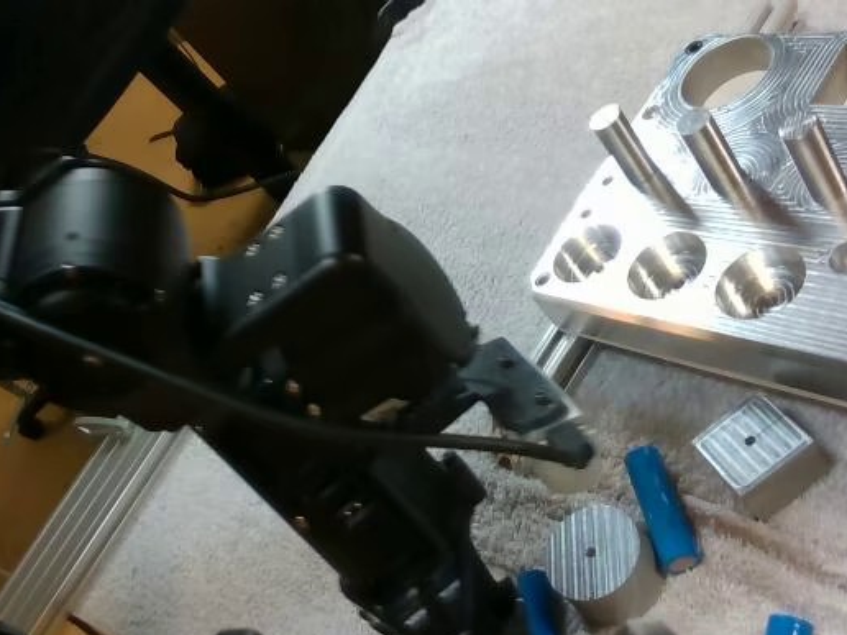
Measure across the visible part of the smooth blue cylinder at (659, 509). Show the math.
Real size: about 1.9 cm
Endpoints: (643, 515), (682, 502)
Size in the image = sqrt((682 - 643)^2 + (515 - 502)^2) = 41 px
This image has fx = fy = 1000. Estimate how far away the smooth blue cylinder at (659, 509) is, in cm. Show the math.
Distance from the camera = focal length * real size / size in the image = 1000 * 1.9 / 41 = 46.3 cm
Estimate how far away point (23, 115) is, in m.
1.236
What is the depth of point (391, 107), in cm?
86.6
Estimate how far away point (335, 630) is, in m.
0.585
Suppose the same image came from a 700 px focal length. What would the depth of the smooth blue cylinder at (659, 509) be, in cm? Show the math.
Distance from the camera = focal length * real size / size in the image = 700 * 1.9 / 41 = 32.4 cm
